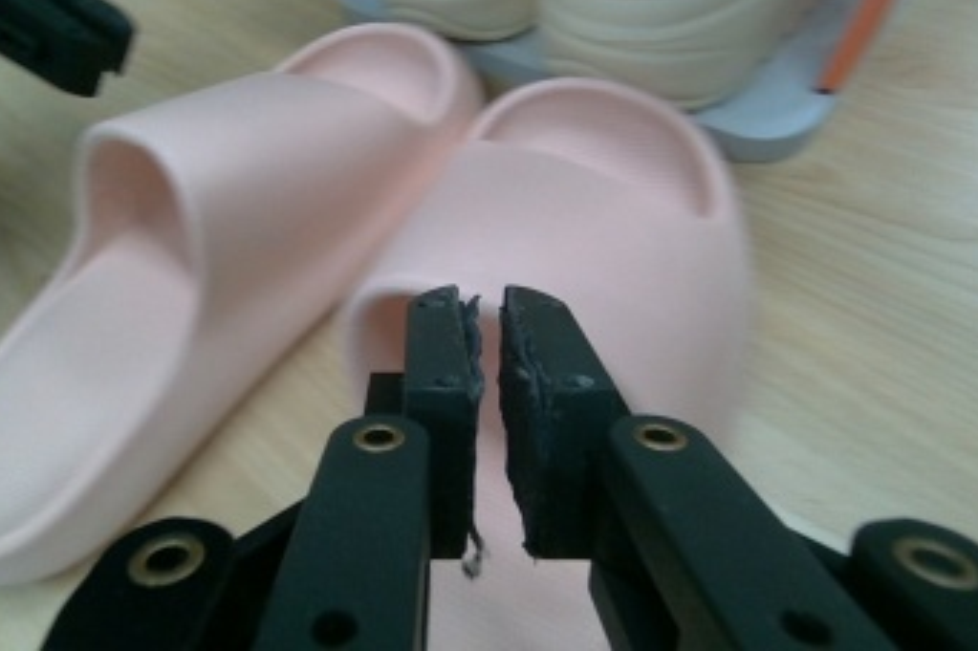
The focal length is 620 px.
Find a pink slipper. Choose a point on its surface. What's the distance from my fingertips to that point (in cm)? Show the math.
Where the fingertips would meet: pixel (480, 354), depth ≈ 11.2 cm
Pink slipper: pixel (248, 184), depth ≈ 18.6 cm
Ahead = object depth - fingertip depth = 18.6 - 11.2 = 7.4 cm
Right of the fingertips ≈ -6.4 cm
Down from the fingertips ≈ -4.5 cm
Straight-line distance = sqrt(ahead^2 + right^2 + down^2) = sqrt(7.4^2 + (-6.4)^2 + (-4.5)^2) = 10.8 cm
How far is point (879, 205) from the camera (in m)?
0.210
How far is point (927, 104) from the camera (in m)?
0.225
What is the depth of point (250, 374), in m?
0.222
